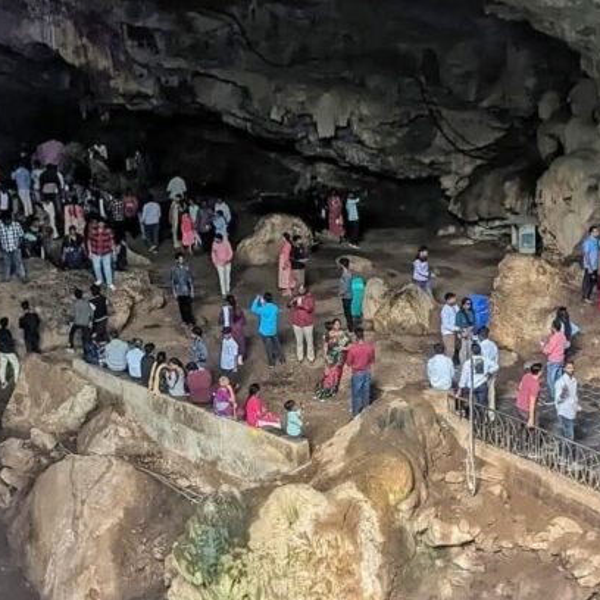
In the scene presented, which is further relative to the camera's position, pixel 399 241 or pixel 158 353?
pixel 399 241

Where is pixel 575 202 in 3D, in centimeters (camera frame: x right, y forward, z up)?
(485, 2323, 172)

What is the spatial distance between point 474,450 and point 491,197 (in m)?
10.5

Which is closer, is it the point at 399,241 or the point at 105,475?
the point at 105,475

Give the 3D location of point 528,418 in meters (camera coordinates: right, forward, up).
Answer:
(2.82, 16.26, -1.46)

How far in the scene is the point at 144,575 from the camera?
17.9m

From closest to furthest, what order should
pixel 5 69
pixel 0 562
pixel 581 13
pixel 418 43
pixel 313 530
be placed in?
pixel 313 530
pixel 0 562
pixel 581 13
pixel 418 43
pixel 5 69

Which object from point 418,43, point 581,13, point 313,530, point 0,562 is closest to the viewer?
point 313,530

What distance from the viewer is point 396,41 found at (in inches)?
1078

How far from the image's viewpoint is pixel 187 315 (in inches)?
837

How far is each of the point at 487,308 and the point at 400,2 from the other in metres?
10.4

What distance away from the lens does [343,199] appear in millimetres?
26093

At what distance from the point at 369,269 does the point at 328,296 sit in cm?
105

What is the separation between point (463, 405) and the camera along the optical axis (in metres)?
16.9

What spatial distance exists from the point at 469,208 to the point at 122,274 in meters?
7.62

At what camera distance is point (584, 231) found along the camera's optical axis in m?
23.1

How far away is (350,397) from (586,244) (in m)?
4.79

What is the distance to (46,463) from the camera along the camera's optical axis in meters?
20.0

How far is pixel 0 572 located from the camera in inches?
750

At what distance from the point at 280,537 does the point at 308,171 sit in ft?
50.6

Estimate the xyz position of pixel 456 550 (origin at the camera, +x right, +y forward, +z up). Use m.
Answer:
(1.89, 15.92, -3.03)

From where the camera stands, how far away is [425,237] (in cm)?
2585

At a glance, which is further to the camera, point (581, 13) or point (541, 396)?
point (581, 13)
